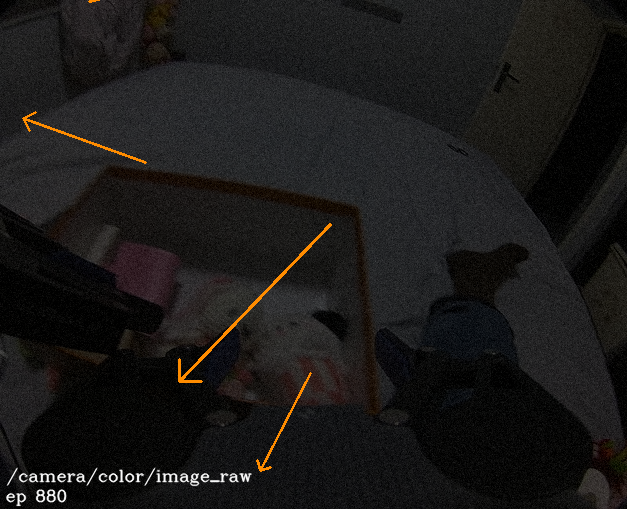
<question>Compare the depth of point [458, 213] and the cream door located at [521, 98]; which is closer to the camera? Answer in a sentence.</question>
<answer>When point [458, 213] and the cream door located at [521, 98] are compared by distance to the camera, the closer is point [458, 213].</answer>
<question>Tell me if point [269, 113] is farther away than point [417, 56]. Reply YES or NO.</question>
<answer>NO</answer>
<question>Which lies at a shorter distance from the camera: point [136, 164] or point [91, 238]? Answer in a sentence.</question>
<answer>The nearer to the camera, of point [136, 164] and point [91, 238], is point [91, 238].</answer>
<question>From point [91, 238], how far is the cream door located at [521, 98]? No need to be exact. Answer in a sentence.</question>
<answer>The actual distance between point [91, 238] and the cream door located at [521, 98] is close to 2282 mm.</answer>
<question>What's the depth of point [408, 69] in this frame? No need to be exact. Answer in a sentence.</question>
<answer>Along the camera's viewing axis, point [408, 69] is 1447 mm out.</answer>
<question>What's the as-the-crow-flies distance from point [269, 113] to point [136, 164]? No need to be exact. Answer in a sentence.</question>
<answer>The straight-line distance between point [269, 113] and point [136, 164] is 393 mm.</answer>
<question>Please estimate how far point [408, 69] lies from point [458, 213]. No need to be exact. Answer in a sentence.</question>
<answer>The distance from point [408, 69] to point [458, 213] is 1464 mm.</answer>
